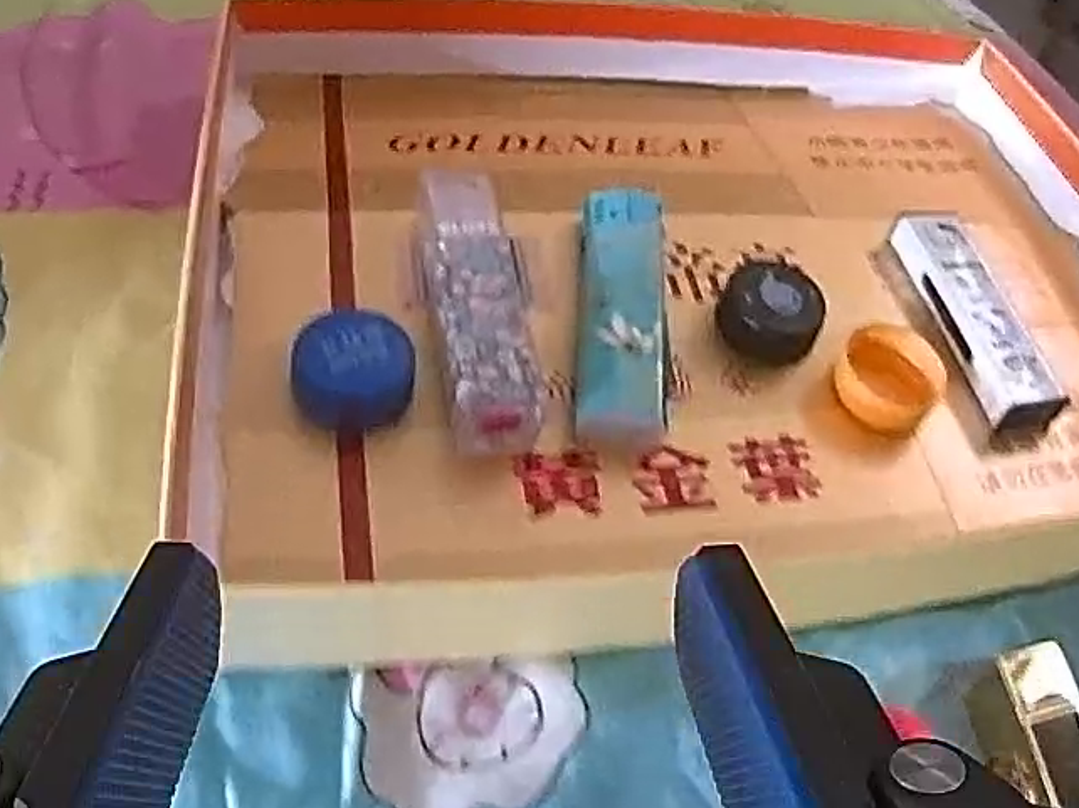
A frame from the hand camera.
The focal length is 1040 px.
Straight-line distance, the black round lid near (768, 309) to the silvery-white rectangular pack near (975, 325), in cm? Roughly 6.6 centimeters.
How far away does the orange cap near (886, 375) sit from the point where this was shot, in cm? It's 26.7 centimeters away.
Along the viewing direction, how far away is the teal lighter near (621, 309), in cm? Close to 26.2 centimeters.
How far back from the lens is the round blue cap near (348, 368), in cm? Looks like 23.9 centimeters.
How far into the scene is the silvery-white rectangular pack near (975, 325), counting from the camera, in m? About 0.273 meters.
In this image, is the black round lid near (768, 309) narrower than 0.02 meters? Nope
